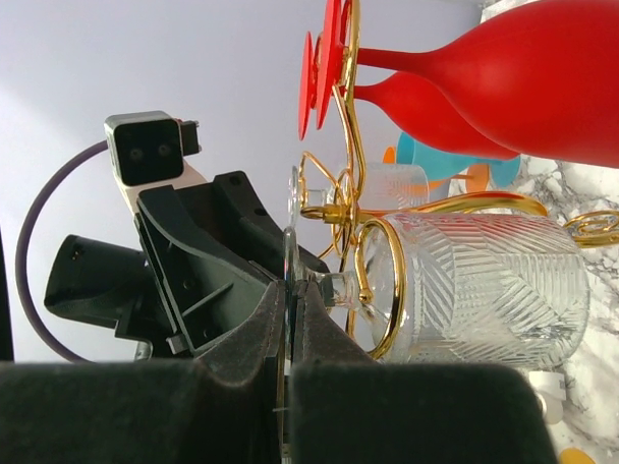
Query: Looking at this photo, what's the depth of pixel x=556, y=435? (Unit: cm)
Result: Looks like 47.5 centimeters.
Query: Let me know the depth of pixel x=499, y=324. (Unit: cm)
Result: I'd estimate 14.2 centimeters.
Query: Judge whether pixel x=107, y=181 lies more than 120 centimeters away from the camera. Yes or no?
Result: No.
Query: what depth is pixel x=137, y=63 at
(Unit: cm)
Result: Close to 76.1 centimeters.
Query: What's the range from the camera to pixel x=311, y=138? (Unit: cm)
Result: It's about 82.7 centimeters away.
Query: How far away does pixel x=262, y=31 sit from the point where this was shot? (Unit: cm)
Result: Roughly 76.2 centimeters from the viewpoint.
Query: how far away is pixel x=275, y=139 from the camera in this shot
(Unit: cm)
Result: That's 82.2 centimeters.
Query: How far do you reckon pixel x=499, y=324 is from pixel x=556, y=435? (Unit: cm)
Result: I'd say 45.9 centimeters.
